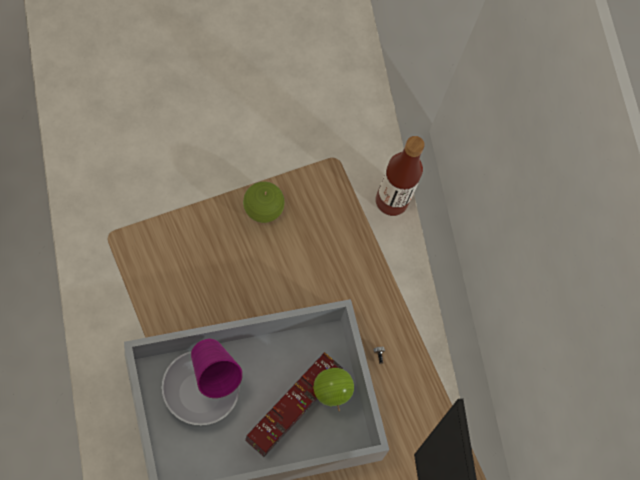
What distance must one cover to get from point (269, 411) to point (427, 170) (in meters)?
1.39

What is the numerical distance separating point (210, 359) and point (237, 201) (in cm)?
35.2

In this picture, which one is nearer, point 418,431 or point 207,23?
point 418,431

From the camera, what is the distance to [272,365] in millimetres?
2323

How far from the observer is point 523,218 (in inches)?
114.60

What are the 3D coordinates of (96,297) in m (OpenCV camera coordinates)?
(-0.376, 0.097, 2.335)

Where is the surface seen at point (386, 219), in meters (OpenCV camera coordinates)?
(0.118, -0.036, 2.451)

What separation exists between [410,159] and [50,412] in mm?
1296

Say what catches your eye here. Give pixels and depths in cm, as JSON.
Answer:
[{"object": "bottle", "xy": [401, 178], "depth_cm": 231.9}, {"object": "cup", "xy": [215, 369], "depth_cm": 226.3}]

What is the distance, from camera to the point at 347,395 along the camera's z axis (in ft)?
7.32

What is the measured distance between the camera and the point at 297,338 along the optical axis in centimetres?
234.5

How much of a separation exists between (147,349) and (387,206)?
0.49 metres

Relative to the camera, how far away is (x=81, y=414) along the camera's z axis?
2258 millimetres

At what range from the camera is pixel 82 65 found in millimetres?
2493

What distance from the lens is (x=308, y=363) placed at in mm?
2331

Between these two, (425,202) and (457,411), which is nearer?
(457,411)

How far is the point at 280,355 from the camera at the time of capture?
2.33 m

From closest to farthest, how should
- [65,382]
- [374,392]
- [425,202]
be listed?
[374,392]
[65,382]
[425,202]
